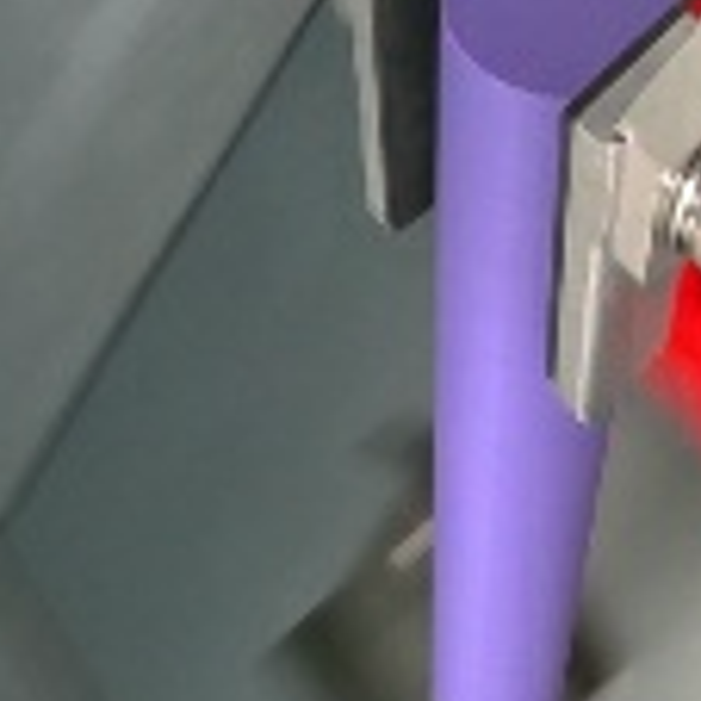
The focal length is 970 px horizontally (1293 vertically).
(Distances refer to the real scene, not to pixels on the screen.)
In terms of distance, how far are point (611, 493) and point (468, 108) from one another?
32.9 centimetres

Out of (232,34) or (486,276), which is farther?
(232,34)

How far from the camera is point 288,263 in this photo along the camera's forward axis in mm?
515

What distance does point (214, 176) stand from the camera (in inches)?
21.28

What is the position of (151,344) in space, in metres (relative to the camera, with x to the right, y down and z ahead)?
(-0.107, -0.002, 0.549)

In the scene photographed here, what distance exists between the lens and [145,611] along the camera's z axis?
0.537m

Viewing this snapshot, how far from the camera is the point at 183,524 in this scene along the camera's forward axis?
53.1 cm

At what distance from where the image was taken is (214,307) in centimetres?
53.3

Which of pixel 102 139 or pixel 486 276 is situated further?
pixel 102 139

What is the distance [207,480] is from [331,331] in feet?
0.304

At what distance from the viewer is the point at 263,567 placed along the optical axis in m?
0.507

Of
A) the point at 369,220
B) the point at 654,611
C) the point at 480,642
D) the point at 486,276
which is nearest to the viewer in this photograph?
the point at 486,276

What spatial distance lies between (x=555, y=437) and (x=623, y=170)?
0.185 ft

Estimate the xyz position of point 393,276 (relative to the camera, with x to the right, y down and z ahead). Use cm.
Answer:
(2.3, -2.7, 48.9)

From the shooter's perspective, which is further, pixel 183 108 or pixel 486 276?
pixel 183 108

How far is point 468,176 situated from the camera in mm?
133

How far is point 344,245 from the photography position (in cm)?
50.2

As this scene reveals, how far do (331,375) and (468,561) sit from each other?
12.57 inches

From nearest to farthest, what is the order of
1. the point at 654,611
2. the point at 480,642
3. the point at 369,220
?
the point at 480,642 → the point at 654,611 → the point at 369,220

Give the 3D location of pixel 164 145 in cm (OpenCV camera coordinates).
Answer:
(-9.5, -7.9, 52.7)

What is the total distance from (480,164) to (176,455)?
1.398 feet

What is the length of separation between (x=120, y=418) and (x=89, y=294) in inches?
2.11

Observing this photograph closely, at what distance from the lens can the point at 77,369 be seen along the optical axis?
21.90 inches
